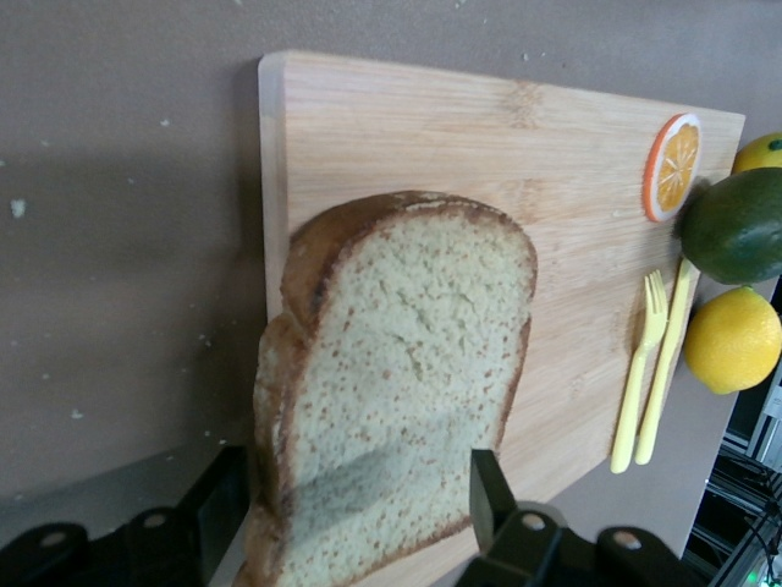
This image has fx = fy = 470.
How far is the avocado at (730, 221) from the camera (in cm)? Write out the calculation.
Real span ≈ 6.3 cm
Edge pixels: (730, 176), (730, 284)
Span in pixels = 284 - 176 = 108 px
Distance = focal length * real span / span in pixels = 470 * 6.3 / 108 = 27.4 cm
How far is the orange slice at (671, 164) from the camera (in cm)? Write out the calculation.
Real span ≈ 5.8 cm
Edge pixels: (658, 220), (685, 112)
Span in pixels = sqrt((685 - 658)^2 + (220 - 112)^2) = 111 px
Distance = focal length * real span / span in pixels = 470 * 5.8 / 111 = 24.6 cm
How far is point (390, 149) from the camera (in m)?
0.15
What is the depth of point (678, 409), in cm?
45.4
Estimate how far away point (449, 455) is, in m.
0.18
